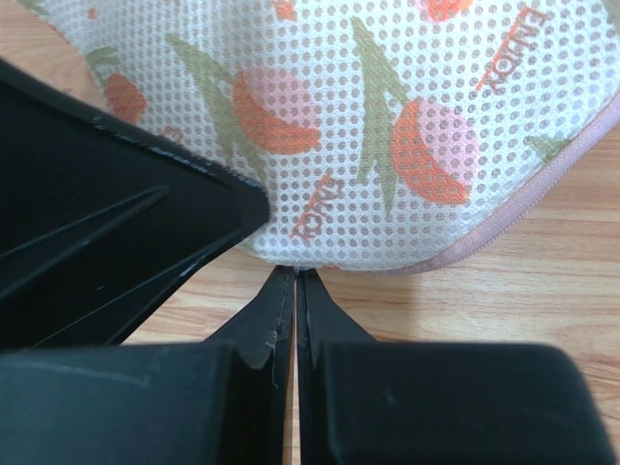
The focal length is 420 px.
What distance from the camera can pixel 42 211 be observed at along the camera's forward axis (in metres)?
0.078

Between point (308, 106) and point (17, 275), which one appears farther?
point (308, 106)

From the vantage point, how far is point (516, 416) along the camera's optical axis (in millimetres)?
31

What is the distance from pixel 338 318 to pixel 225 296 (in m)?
0.085

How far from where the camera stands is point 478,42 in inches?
4.29

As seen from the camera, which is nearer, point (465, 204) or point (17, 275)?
point (17, 275)

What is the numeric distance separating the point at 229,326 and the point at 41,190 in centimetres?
4.6

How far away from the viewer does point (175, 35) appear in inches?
4.95

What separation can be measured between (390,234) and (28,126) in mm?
90

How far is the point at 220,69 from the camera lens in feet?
0.407

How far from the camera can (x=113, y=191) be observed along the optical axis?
8.7cm

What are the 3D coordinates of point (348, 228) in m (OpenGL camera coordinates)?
(0.011, 0.001, -0.123)

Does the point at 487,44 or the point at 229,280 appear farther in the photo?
the point at 229,280

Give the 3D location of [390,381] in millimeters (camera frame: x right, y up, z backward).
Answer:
(6, -12, -33)

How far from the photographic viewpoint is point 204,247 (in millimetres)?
109

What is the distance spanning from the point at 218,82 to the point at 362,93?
4.3 centimetres

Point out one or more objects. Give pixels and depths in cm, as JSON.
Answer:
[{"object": "pink piped hem", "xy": [541, 183], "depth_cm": 10.9}]

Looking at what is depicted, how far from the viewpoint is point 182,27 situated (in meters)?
0.125
